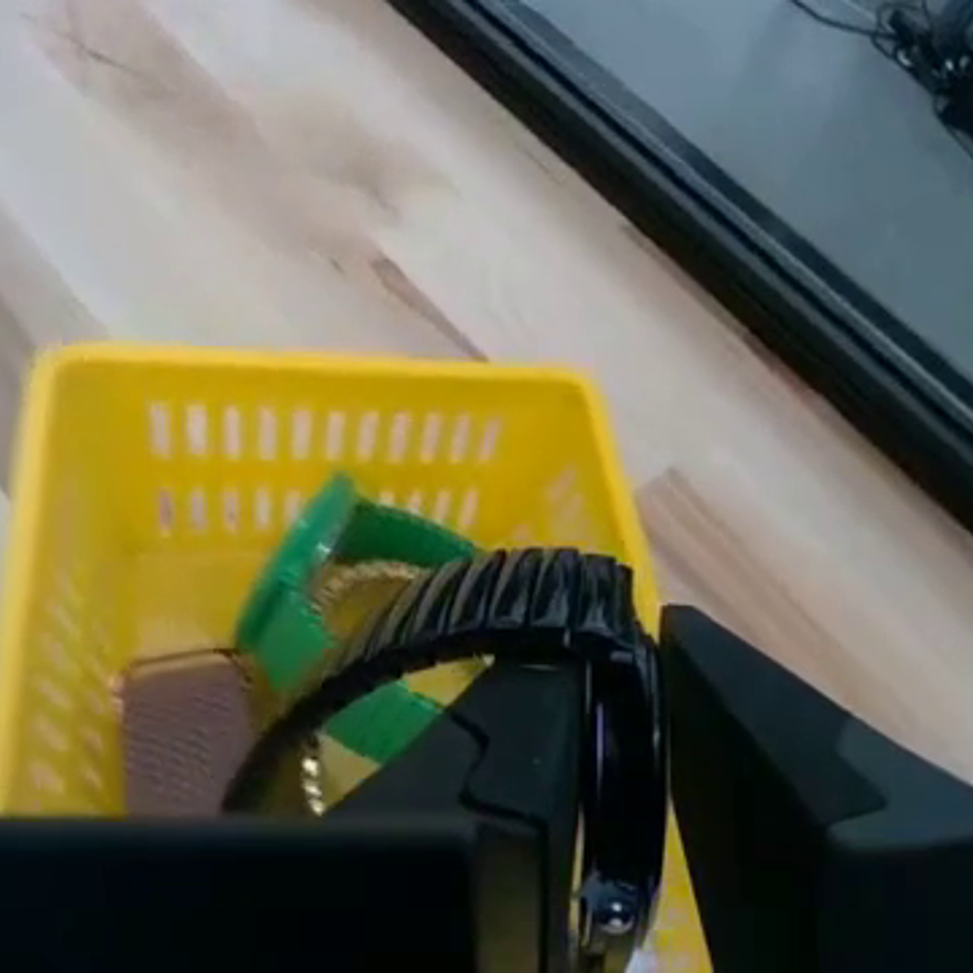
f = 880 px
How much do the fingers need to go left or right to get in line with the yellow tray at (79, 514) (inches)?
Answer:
left 3.8 in
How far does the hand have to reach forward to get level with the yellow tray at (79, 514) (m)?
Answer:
0.058 m
